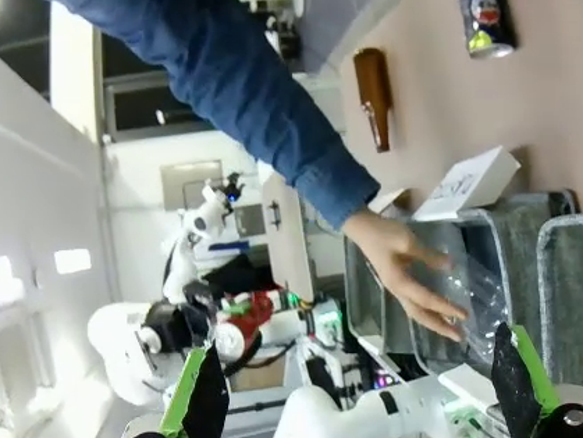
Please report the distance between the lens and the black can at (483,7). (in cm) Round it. about 49 centimetres
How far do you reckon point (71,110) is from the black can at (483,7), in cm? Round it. about 554 centimetres
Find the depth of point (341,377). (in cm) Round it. about 209 centimetres
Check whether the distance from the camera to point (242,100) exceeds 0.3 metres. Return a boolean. true
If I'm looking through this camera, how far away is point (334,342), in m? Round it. about 2.08 metres
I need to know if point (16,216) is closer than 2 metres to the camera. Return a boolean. false
